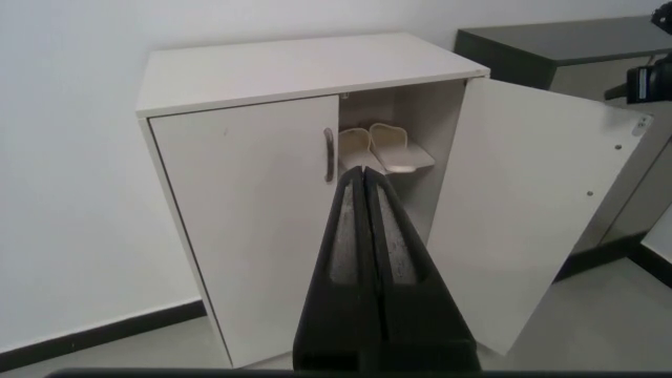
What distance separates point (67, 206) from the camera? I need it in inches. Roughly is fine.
Roughly 25 in
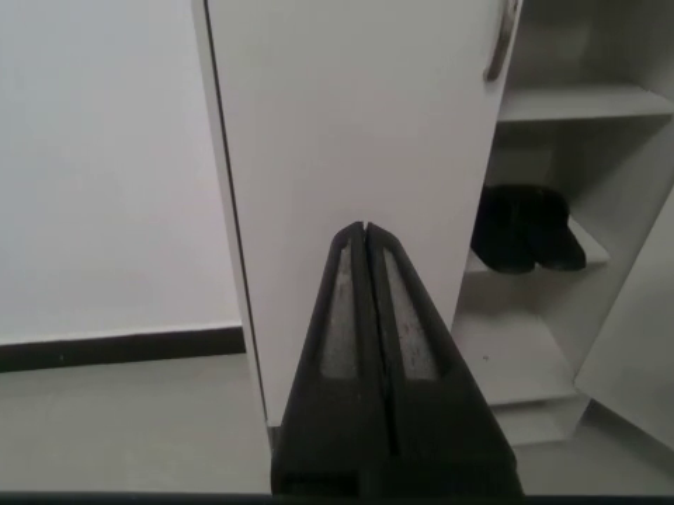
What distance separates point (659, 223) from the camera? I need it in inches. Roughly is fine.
Roughly 19 in
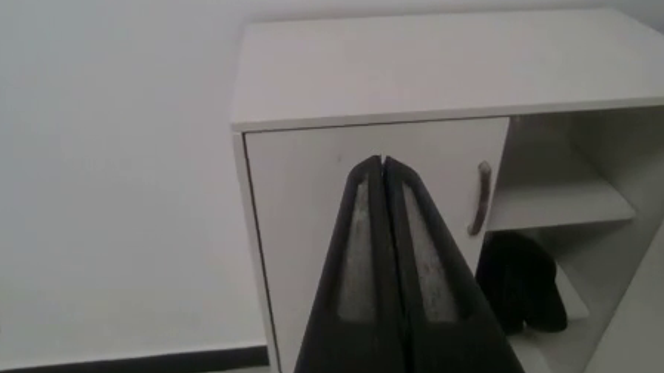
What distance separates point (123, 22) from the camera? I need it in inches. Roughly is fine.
Roughly 22 in
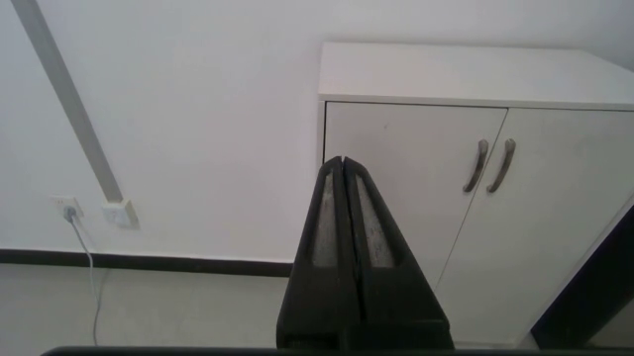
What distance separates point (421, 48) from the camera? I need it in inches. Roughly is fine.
Roughly 22 in
